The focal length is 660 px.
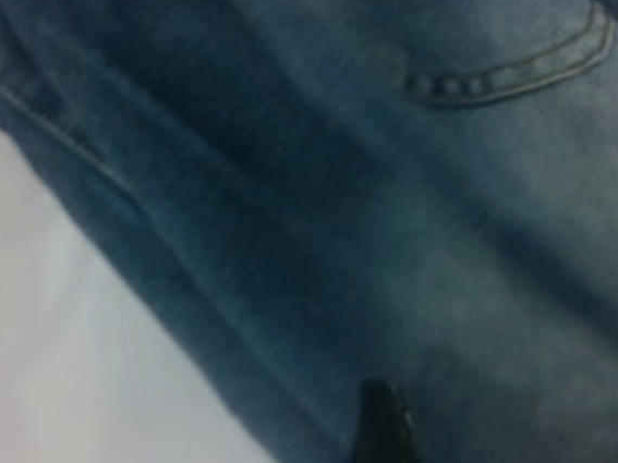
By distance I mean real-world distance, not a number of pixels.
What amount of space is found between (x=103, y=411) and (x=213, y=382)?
4.0 cm

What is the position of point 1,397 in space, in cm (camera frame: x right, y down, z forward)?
(-10.4, 5.6, 22.3)

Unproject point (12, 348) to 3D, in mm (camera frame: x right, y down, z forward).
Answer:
(-101, 40, 225)

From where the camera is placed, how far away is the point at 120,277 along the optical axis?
216 mm

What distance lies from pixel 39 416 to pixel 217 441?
0.064m

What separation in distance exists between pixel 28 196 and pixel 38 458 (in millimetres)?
89

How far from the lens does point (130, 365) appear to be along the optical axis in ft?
0.696

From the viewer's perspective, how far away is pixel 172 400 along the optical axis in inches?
8.14

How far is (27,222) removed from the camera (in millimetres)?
230

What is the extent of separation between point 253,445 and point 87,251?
0.085 m

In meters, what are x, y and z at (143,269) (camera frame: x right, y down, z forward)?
(-0.054, 0.012, 0.214)

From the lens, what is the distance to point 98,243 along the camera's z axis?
0.219 m

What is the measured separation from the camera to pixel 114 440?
210mm

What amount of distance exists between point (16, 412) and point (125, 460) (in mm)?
44

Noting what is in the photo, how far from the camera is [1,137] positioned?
237 mm

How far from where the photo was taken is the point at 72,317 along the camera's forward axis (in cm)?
22.0

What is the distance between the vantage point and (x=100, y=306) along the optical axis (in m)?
0.218

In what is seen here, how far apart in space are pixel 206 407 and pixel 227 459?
1.6 centimetres
